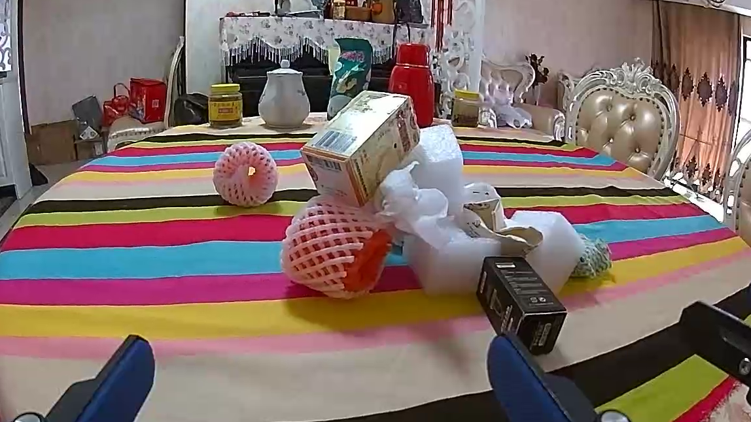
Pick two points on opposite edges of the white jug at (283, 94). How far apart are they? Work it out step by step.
Physical size ≈ 11.3 cm
Edges: (264, 89), (309, 102)
Size in pixels = √((309 − 264)² + (102 − 89)²) = 47 px
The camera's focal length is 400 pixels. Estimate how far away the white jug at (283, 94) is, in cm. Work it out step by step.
Distance from the camera = focal length × physical size ÷ size in pixels = 400 × 11.3 ÷ 47 = 96.2 cm
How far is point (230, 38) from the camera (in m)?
2.369
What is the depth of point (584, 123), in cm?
135.1
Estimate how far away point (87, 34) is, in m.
3.151
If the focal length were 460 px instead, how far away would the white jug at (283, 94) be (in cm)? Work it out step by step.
Distance from the camera = focal length × physical size ÷ size in pixels = 460 × 11.3 ÷ 47 = 110.6 cm
